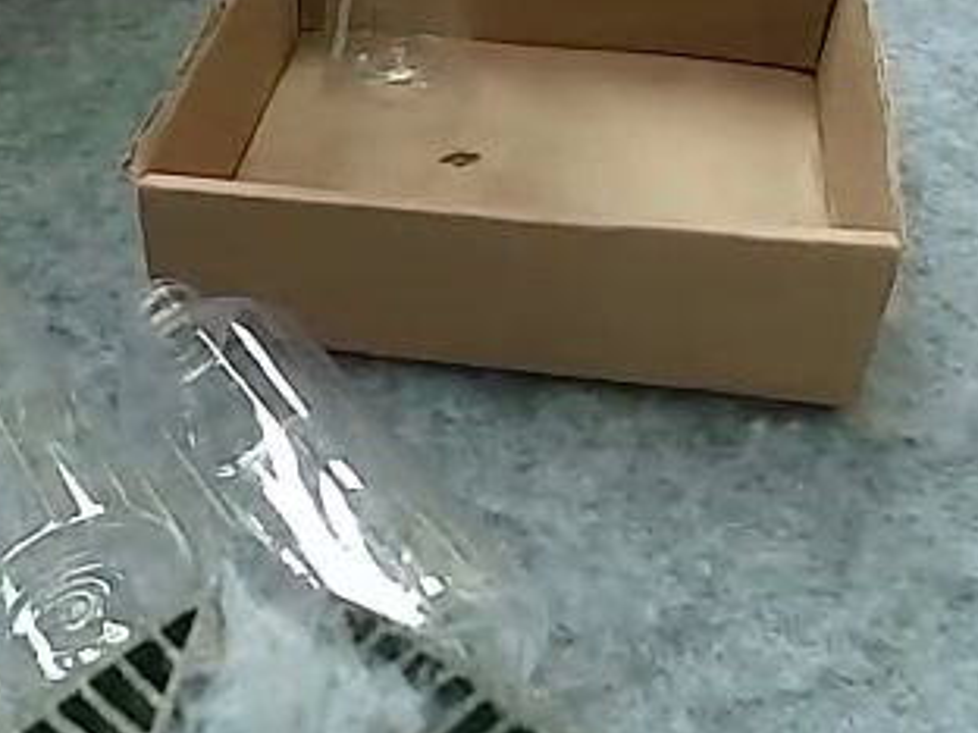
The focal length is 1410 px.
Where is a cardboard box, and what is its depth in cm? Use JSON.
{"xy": [521, 305], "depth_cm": 28.9}
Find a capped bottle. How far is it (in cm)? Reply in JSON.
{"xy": [380, 45], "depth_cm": 41.0}
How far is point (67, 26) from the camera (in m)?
0.428
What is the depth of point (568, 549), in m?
0.268
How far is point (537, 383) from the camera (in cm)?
30.3
